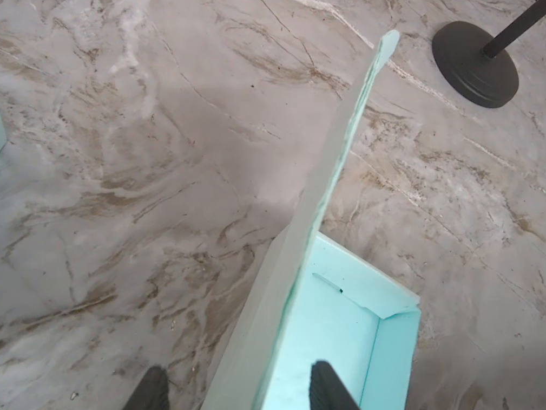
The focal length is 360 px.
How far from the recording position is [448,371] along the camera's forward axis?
305mm

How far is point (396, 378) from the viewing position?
0.841 ft

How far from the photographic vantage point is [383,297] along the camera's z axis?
27.6cm

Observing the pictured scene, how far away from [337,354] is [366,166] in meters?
0.157

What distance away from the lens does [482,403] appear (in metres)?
0.307

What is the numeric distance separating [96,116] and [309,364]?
22.8 centimetres

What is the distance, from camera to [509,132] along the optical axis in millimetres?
448

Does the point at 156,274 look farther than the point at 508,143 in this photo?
No

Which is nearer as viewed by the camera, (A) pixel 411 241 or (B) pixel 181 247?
(B) pixel 181 247

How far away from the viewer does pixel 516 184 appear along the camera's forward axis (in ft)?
1.373

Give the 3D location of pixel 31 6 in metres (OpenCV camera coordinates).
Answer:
(-0.198, -0.151, 0.271)

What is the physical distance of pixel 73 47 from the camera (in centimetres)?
27.3

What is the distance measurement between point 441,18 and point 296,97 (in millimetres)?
276

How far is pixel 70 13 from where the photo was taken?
28.2 cm

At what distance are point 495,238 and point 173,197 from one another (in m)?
0.309

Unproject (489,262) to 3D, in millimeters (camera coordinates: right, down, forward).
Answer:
(197, 48, 362)

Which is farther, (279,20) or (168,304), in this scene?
(279,20)

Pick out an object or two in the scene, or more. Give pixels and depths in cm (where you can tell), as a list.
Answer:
- black stand (476, 64): 44.3 cm
- upright lid panel (321, 186)
